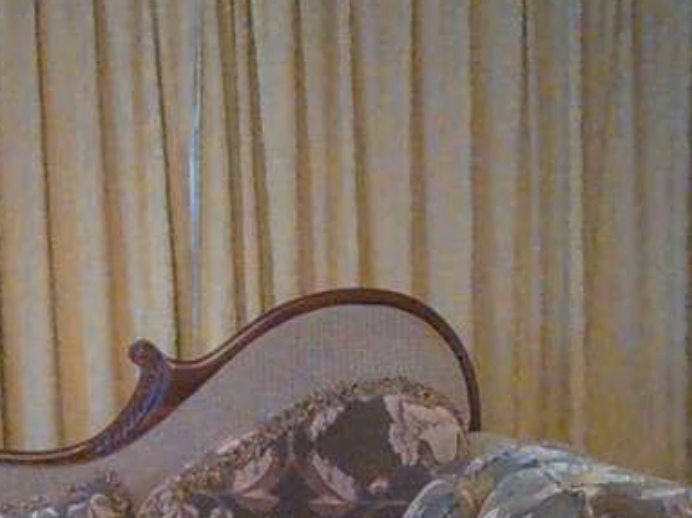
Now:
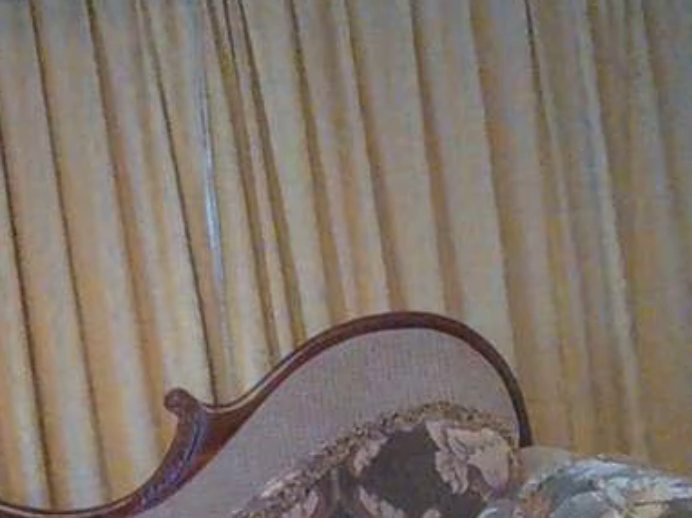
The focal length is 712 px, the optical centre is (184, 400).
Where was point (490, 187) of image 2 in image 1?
[467, 180]
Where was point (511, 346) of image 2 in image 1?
[471, 334]
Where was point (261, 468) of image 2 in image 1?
[219, 425]
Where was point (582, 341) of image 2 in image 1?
[537, 340]
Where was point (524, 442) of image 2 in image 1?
[473, 426]
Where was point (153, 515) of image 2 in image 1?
[107, 462]
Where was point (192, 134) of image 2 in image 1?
[183, 91]
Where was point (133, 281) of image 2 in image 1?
[108, 233]
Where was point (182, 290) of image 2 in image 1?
[156, 247]
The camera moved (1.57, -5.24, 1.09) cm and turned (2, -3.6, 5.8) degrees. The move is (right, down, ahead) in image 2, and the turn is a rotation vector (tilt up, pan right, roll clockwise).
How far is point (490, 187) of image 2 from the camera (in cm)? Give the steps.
In image 1: (467, 180)
Lens distortion: small
Without the rotation = (467, 180) rotated by (-2, 3.6, -5.8) degrees = (494, 171)
Parallax in y = 171 - 187 = -16 px
Pixels from centre = 171 - 400 = -229 px
Depth = (focal length · move down - pixels from centre · move ahead) / parallax = (712 · (-5.24) - (-229) · 1.09) / (-16) = (-3730.88 - (-249.61)) / (-16) = -3481.27 / (-16) = 217.6 cm
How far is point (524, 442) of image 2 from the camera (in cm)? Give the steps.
In image 1: (473, 426)
Lens distortion: small
Without the rotation = (473, 426) rotated by (-2, 3.6, -5.8) degrees = (529, 419)
Parallax in y = 419 - 442 = -23 px
Pixels from centre = 419 - 400 = 19 px
Depth = (focal length · move down - pixels from centre · move ahead) / parallax = (712 · (-5.24) - 19 · 1.09) / (-23) = (-3730.88 - 20.71) / (-23) = -3751.59 / (-23) = 163.1 cm
